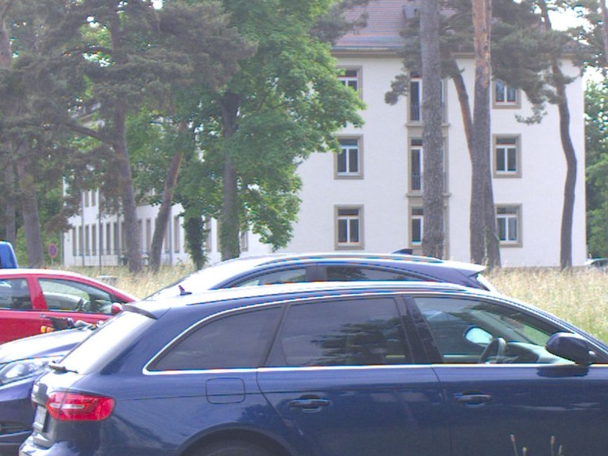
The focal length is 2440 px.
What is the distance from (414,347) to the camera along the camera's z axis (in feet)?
43.2

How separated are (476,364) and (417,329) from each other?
4.76 feet

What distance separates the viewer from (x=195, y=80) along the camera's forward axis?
69.8m

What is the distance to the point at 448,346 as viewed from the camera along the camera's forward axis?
515 inches

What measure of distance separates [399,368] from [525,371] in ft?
3.99

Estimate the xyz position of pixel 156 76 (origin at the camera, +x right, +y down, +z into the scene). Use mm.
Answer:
(-4234, -4313, 69998)

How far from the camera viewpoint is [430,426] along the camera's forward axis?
42.1 feet

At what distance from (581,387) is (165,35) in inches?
2394

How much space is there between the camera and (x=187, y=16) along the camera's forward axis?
235 ft

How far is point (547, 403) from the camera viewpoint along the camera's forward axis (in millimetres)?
12985

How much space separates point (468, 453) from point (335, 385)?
0.79 metres

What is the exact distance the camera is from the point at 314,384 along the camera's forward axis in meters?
12.9

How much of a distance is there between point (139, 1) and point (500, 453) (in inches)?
2306

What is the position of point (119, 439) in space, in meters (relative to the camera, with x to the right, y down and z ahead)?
(-0.96, 1.10, 12.66)

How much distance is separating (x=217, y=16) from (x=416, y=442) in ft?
193

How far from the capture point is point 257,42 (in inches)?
2829

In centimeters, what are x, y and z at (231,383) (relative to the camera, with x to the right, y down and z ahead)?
(-38, 81, 1274)

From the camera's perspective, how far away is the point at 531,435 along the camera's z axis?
12921 mm
